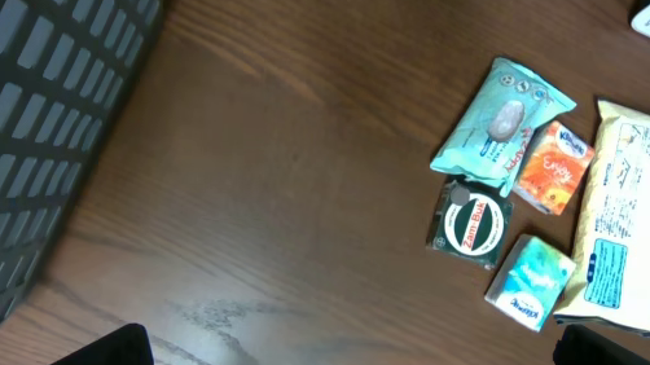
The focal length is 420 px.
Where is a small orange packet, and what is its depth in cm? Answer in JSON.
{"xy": [558, 161], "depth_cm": 38.0}
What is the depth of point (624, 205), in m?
0.39
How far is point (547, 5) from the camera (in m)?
0.42
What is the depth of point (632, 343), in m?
0.42
